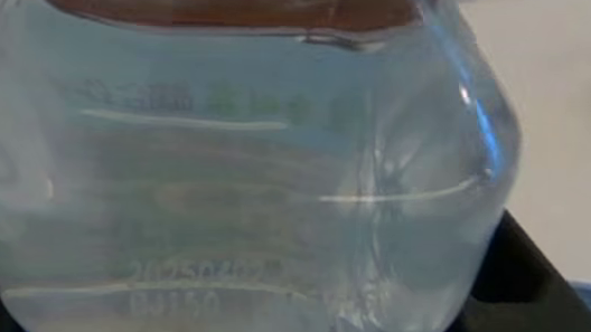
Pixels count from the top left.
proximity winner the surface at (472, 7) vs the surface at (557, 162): The surface at (557, 162).
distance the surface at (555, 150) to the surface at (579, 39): 13.7 centimetres.
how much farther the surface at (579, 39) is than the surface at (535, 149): 10.2 centimetres.
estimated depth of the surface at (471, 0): 55.6 centimetres.
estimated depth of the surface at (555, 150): 44.8 centimetres.
